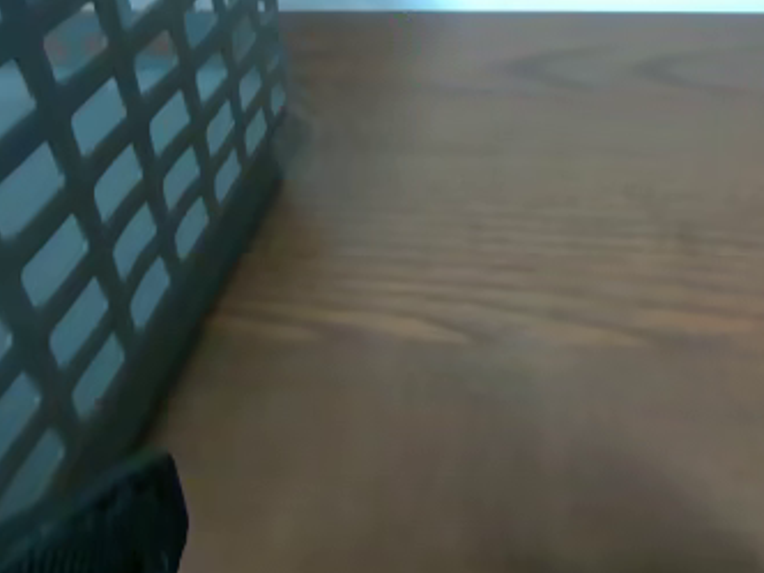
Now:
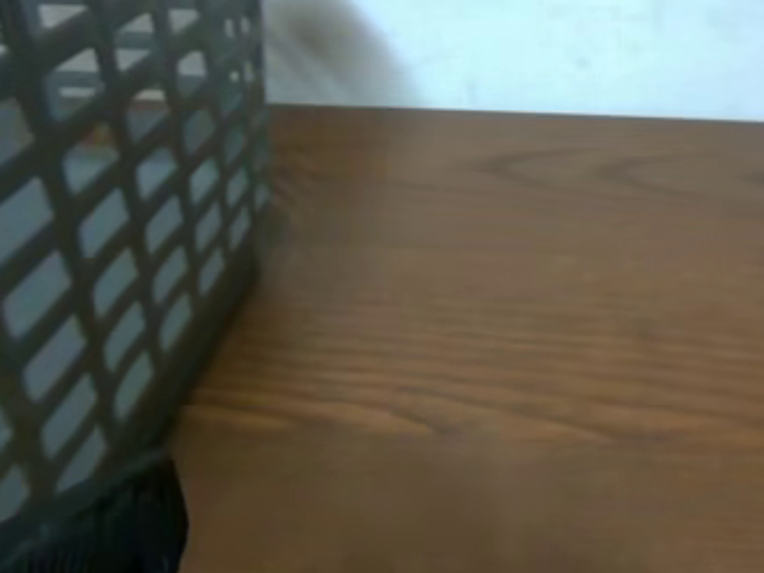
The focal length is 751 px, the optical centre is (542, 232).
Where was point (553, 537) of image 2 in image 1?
[594, 444]
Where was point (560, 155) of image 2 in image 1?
[594, 55]
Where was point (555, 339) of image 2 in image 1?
[593, 243]
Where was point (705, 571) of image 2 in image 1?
[756, 477]
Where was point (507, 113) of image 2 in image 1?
[537, 14]
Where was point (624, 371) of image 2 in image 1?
[667, 275]
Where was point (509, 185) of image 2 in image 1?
[541, 87]
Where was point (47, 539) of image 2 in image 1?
on the gripper
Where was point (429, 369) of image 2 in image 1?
[461, 276]
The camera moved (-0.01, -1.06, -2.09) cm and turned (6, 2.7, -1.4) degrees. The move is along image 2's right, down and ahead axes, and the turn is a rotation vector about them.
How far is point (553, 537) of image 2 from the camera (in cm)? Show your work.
In image 1: (594, 444)
Lens distortion: small
With the camera's turn undone = (594, 444) rotated by (-6, -2.7, 1.4) degrees = (553, 532)
Parallax in y = 532 - 537 = -5 px, too small to triangulate
Depth ≈ 27.8 cm
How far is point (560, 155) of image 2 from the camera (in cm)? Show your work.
In image 1: (594, 55)
Lens distortion: small
With the camera's turn undone = (594, 55) rotated by (-6, -2.7, 1.4) degrees = (561, 137)
Parallax in y = 137 - 155 = -18 px
Pixels from centre = 137 - 232 = -95 px
Depth = (focal length × move down - pixels from centre × move ahead) / parallax = (751 × (-1.06) - (-95) × (-2.09)) / (-18) = (-796.06 - 198.55) / (-18) = -994.61 / (-18) = 55.3 cm
